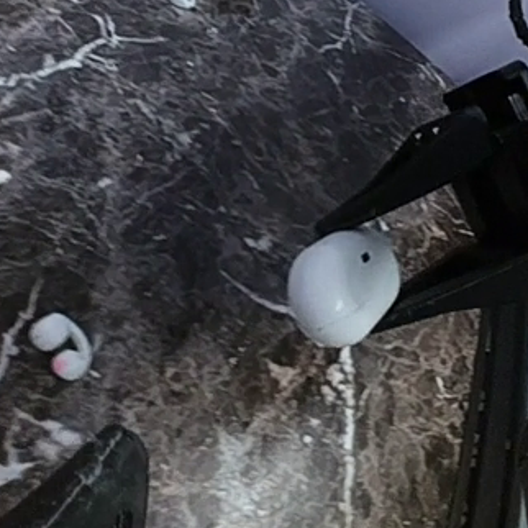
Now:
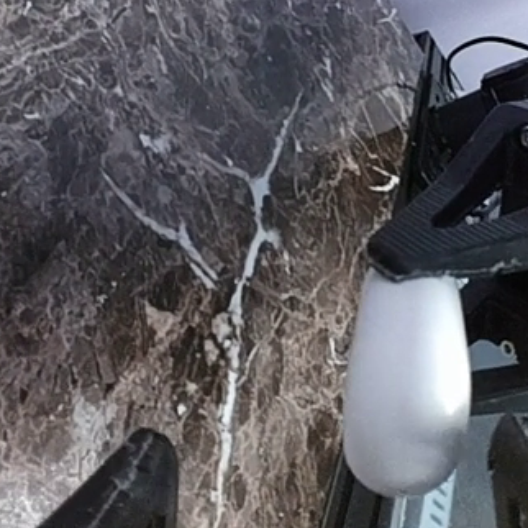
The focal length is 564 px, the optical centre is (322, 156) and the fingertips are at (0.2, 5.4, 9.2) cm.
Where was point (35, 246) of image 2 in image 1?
[176, 328]
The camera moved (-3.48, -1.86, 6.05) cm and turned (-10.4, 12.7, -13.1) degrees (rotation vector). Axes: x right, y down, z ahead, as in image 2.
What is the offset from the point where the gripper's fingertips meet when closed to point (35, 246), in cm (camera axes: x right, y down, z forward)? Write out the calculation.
Match in image 1: (176, 328)
Lens distortion: significant, but it mostly cancels in the depth
Without the rotation = (176, 328) rotated by (10.4, -12.7, 13.1) degrees = (14, 178)
Parallax in y = 178 − 246 = -68 px
Pixels from centre = 178 − 156 = 22 px
Depth = (focal length × move down − pixels from centre × move ahead) / parallax = (564 × (-1.86) − 22 × 6.05) / (-68) = (-1049.04 − 133.1) / (-68) = -1182.14 / (-68) = 17.4 cm
Right of the camera ≈ -9.8 cm
Down from the camera ≈ 3.1 cm
Offset = (right, down, depth) − fingertips = (-9.8, 3.1, 17.4) − (0.2, 5.4, 9.2) = (-10.0, -2.3, 8.2) cm
Would closing now pinch that exact spot? no
